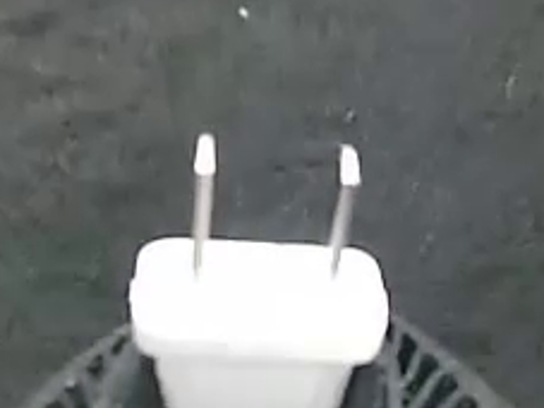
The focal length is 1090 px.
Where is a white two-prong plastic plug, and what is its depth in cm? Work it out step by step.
Pixel: (260, 301)
Endpoints: (156, 369), (386, 319)
Span in pixels = √((386 - 156)² + (369 - 319)²) = 235 px
Actual span ≈ 2.4 cm
Distance from the camera = focal length · actual span / span in pixels = 1090 · 2.4 / 235 = 11.1 cm
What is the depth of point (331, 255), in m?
0.111
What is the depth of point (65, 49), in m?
0.178
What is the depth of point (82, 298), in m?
0.165
